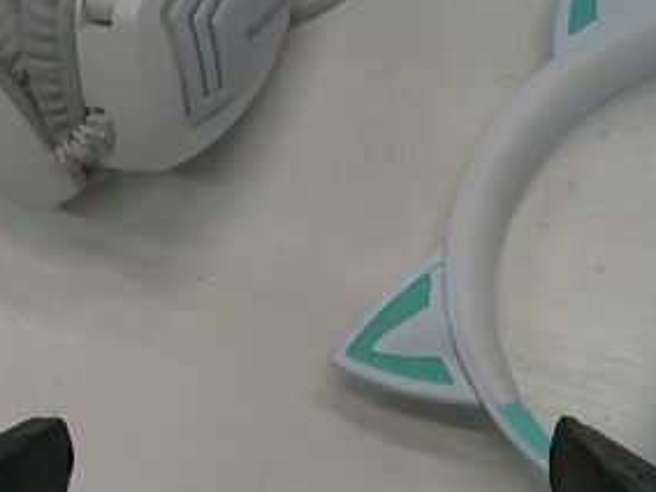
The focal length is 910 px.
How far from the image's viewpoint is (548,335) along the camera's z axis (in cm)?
30.2

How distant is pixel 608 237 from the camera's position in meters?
0.308

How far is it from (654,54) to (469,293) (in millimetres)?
102

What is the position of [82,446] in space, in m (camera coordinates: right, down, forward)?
(-0.089, 0.073, 0.325)

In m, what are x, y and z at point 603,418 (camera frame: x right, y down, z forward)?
(0.090, 0.056, 0.290)

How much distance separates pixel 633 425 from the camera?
11.30 inches

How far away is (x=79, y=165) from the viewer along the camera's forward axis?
0.274 m

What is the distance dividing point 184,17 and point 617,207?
0.507ft

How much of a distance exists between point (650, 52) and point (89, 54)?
178 millimetres

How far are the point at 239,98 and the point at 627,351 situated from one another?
0.501ft

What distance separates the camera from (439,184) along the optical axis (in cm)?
32.6

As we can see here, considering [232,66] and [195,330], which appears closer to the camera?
[232,66]

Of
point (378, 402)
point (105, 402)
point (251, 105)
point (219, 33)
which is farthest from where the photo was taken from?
point (251, 105)

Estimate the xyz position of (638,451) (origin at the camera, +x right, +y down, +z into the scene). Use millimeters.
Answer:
(100, 66, 284)

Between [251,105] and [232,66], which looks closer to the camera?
[232,66]

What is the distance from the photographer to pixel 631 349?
0.966ft

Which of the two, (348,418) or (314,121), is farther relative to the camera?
(314,121)

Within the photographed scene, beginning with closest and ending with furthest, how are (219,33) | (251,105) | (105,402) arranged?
(219,33), (105,402), (251,105)

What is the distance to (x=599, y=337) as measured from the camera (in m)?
0.298

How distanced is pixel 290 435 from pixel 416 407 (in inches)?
1.75

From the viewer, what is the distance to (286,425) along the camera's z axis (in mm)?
311

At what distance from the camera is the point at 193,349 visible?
32.7cm

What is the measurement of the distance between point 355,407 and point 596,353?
3.25 inches
